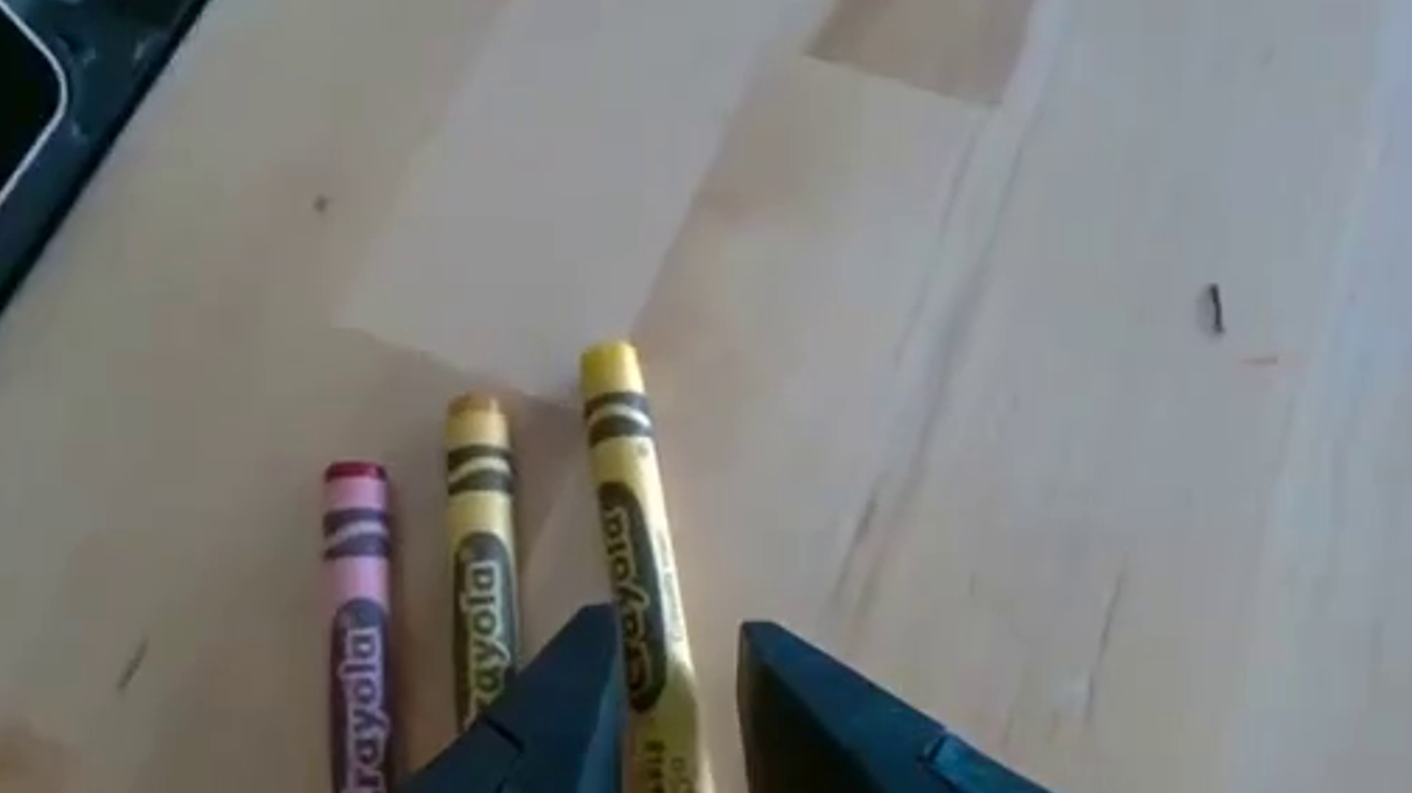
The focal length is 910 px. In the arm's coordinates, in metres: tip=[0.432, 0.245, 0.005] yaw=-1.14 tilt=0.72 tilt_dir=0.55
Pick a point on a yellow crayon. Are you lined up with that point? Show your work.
Yellow crayon: at (670, 763)
Where the gripper would land if it went straight down: (704, 656)
Gap right in the image ≈ -0.005 m
Gap up in the image ≈ -0.012 m
Image right, in the arm's axes = (cos(yaw), sin(yaw)) = (cos(-1.14), sin(-1.14)) = (0.418, -0.909)
Image up, in the arm's axes = (-sin(yaw), cos(yaw)) = (0.909, 0.418)
Move = gap right · image right + gap up · image up = -0.005 · (0.418, -0.909) + (-0.012) · (0.909, 0.418) = (-0.013, 0.000) m
Goal = tip + move = (0.432, 0.245) + (-0.013, 0.000) = (0.419, 0.245) m
Distance to move = √((-0.013)² + 0.000²) = 0.013 m
Lined up (within 0.02 m)? 0.013 < 0.02, so yes
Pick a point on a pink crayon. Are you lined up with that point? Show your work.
Pink crayon: at (360, 536)
Where the gripper would land if it went straight down: (704, 656)
Gap right in the image ≈ -0.045 m
Gap up in the image ≈ 0.016 m
Image right, in the arm's axes = (cos(yaw), sin(yaw)) = (cos(-1.14), sin(-1.14)) = (0.418, -0.909)
Image up, in the arm's axes = (-sin(yaw), cos(yaw)) = (0.909, 0.418)
Move = gap right · image right + gap up · image up = -0.045 · (0.418, -0.909) + 0.016 · (0.909, 0.418) = (-0.004, 0.048) m
Goal = tip + move = (0.432, 0.245) + (-0.004, 0.048) = (0.428, 0.293) m
Distance to move = √((-0.004)² + 0.048²) = 0.048 m
Lined up (within 0.02 m)? 0.048 ≥ 0.02, so no
